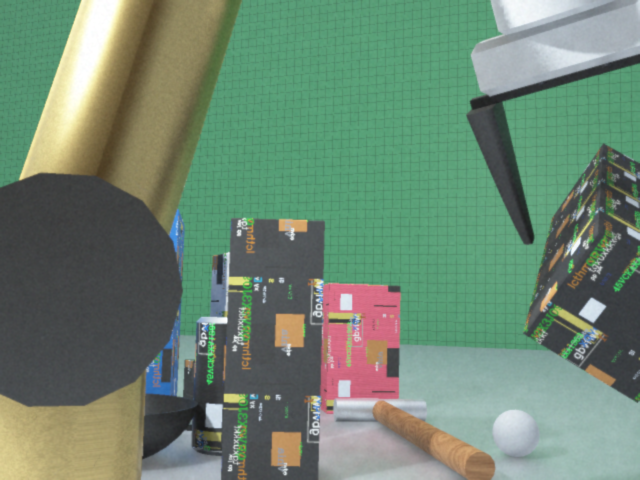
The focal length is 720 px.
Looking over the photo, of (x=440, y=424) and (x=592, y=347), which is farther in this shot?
(x=440, y=424)

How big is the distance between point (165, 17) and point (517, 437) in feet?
1.633

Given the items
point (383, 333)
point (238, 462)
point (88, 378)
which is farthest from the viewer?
point (383, 333)

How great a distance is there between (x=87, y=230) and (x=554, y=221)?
13.37 inches

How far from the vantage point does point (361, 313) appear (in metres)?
0.941

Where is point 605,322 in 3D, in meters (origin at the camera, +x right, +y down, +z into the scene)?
(0.138, 0.040, 0.348)

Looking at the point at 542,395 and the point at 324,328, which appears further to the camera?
the point at 542,395

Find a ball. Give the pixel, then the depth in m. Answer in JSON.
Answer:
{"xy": [516, 433], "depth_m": 0.655}

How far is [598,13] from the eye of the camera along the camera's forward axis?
1.243 feet

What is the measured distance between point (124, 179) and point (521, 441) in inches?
18.86

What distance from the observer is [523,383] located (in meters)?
1.415

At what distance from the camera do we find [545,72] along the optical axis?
0.397m

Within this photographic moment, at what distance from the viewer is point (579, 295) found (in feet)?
1.141

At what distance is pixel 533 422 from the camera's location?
2.180ft

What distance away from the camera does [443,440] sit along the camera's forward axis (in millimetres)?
618

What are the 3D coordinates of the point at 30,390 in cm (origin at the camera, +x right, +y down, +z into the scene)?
(-11.5, 6.0, 28.6)

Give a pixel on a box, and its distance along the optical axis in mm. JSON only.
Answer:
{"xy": [359, 343], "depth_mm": 937}

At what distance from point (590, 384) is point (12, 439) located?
133.0cm

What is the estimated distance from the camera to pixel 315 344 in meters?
0.557
